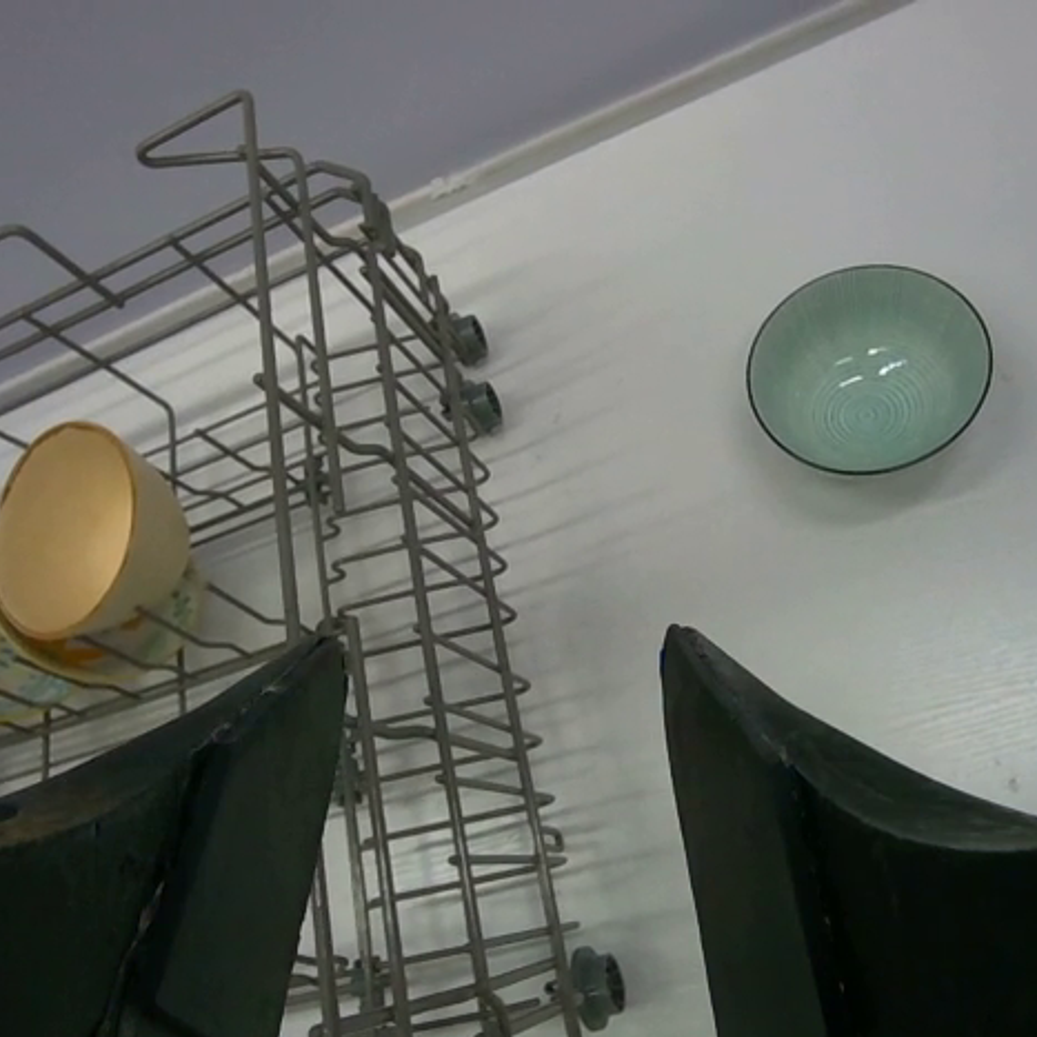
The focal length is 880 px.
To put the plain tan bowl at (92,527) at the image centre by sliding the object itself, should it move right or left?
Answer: Right
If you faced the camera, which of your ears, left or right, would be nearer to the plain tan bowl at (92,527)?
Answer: Right
